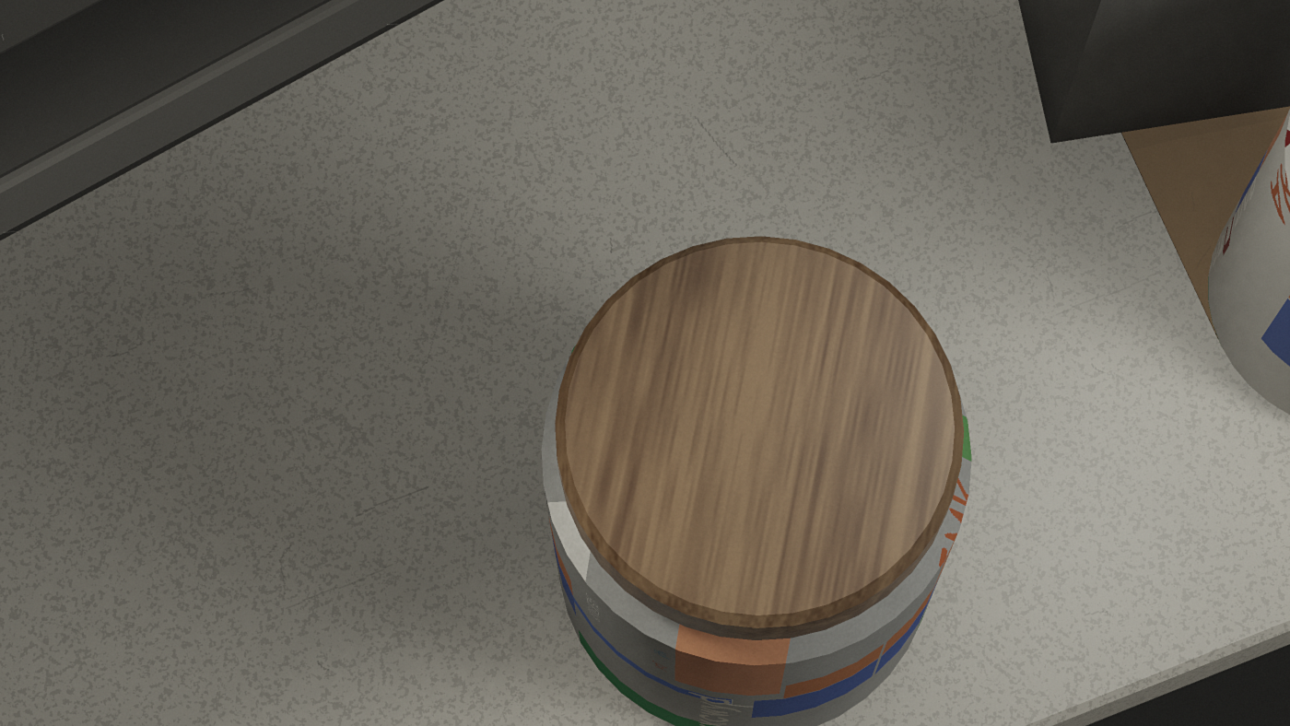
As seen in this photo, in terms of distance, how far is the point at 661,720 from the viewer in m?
0.60

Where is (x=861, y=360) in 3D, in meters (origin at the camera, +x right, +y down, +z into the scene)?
(0.042, 0.000, 0.512)

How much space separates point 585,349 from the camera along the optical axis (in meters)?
0.51

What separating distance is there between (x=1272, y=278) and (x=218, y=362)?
243 mm

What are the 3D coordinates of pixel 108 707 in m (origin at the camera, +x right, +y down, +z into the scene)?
(-0.122, 0.078, 0.603)

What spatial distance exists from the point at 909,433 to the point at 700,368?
0.138 ft

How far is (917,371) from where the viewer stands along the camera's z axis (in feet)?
1.68

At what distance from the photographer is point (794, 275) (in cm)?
51.8

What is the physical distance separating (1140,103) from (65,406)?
0.865 ft

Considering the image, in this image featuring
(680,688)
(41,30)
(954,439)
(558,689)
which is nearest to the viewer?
(954,439)

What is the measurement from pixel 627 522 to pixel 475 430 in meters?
0.13

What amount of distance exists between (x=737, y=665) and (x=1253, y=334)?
158 mm

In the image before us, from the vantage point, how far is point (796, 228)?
637mm

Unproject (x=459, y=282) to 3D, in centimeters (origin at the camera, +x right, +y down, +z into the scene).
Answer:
(-4.4, -1.9, 63.4)

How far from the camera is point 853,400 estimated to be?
1.672 ft

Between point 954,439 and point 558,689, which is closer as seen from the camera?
point 954,439

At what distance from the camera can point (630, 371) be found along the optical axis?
51.2cm

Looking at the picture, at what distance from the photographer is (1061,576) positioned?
2.001 ft

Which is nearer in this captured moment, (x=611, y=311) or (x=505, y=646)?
(x=611, y=311)

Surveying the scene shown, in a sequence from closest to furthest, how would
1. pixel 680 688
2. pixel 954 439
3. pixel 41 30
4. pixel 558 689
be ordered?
pixel 954 439, pixel 680 688, pixel 558 689, pixel 41 30

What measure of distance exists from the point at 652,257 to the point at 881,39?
8.0cm

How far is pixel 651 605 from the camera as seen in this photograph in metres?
0.51
